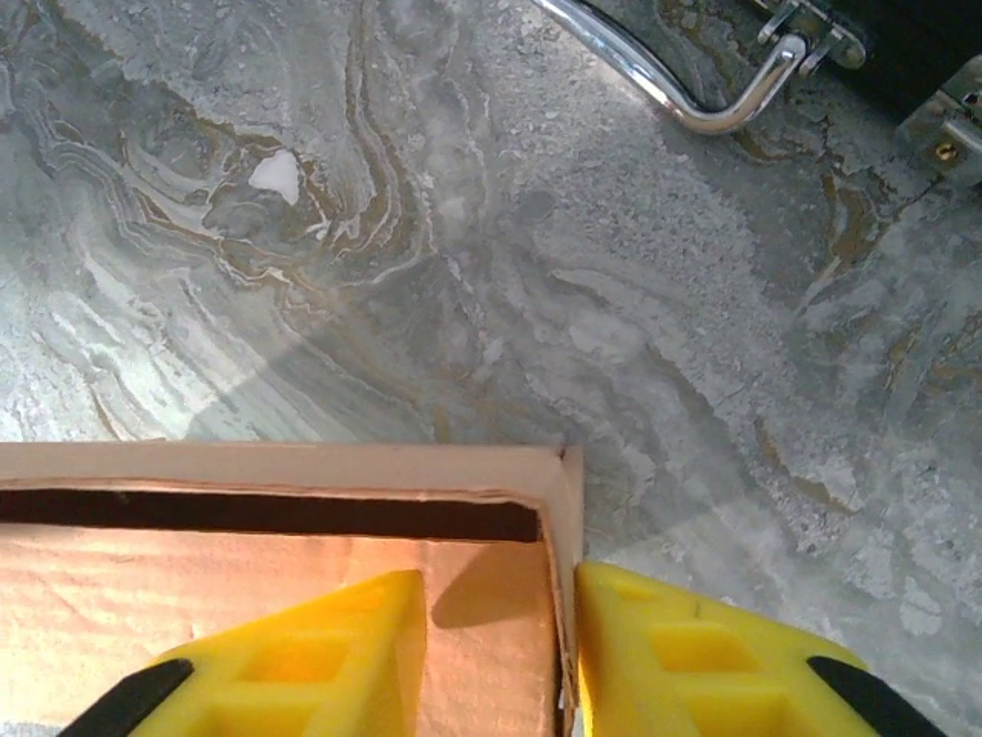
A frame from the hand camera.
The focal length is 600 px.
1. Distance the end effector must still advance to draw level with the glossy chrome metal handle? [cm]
15.4
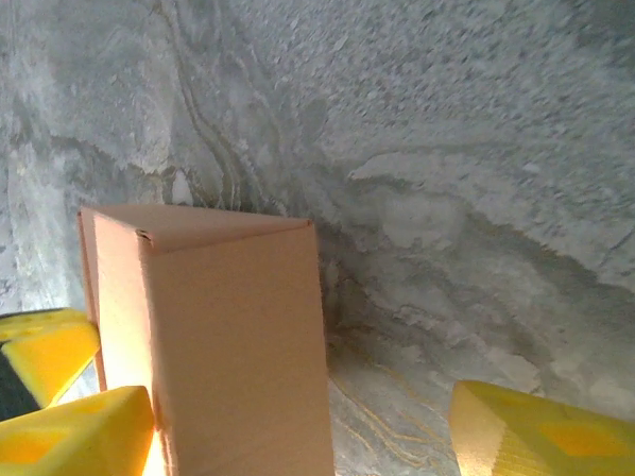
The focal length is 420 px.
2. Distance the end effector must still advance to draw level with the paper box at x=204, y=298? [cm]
0.5
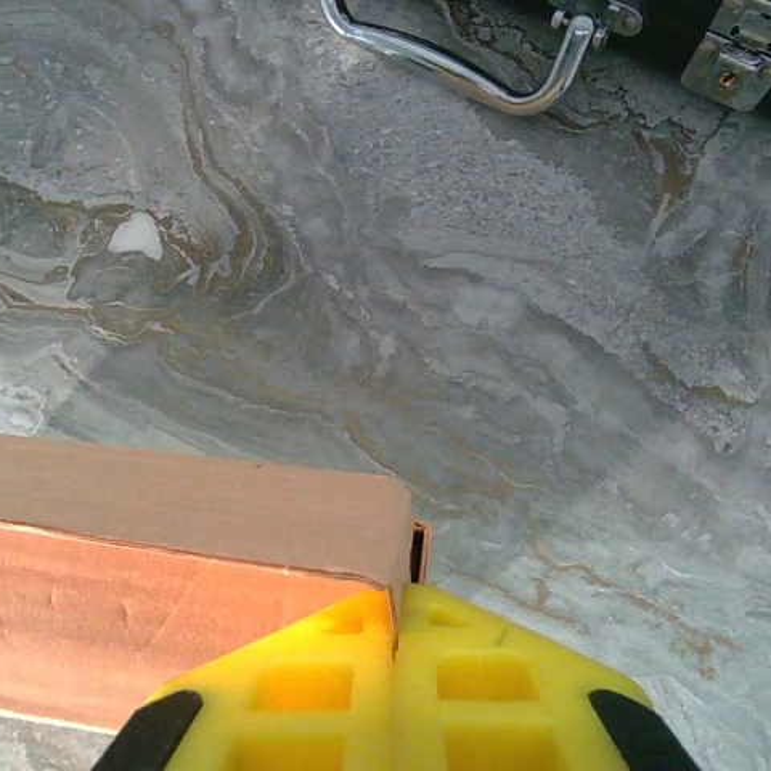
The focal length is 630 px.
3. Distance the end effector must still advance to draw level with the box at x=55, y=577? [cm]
1.3
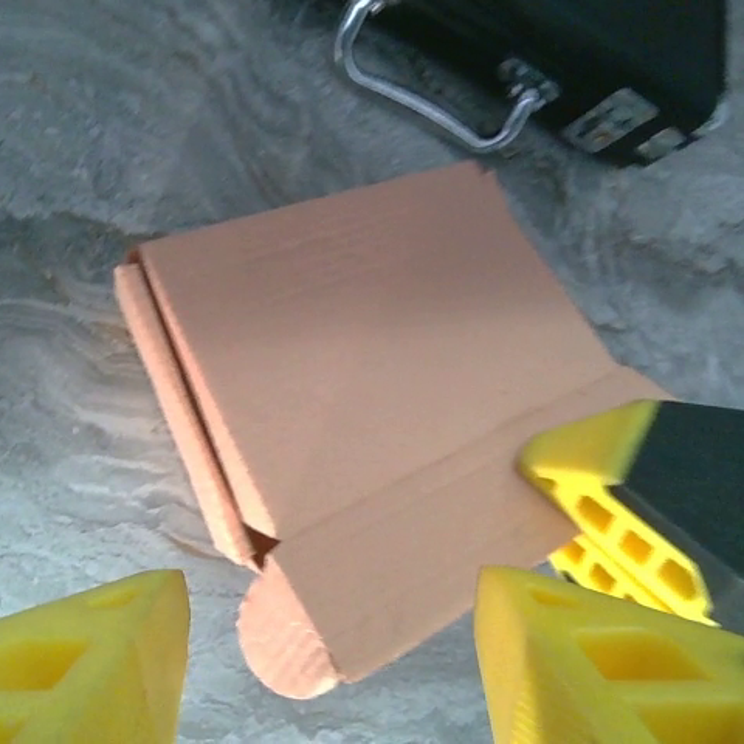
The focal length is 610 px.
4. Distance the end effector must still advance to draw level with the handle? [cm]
26.1
